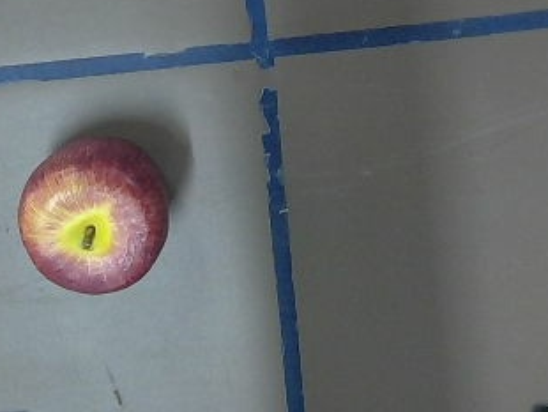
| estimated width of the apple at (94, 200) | 0.07 metres. |
